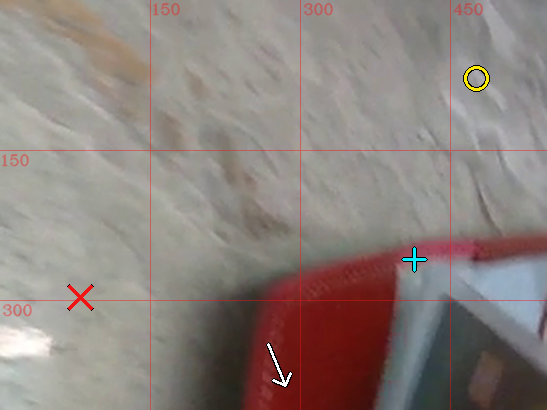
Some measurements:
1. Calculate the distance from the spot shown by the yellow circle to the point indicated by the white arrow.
The distance is about 9 cm.
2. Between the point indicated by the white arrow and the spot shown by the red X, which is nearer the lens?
That's the spot shown by the red X.
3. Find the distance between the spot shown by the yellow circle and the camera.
Approximately 21 cm.
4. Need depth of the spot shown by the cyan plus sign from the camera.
The camera is 21 cm from the spot shown by the cyan plus sign.
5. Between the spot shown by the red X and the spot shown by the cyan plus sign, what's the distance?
About 10 cm apart.
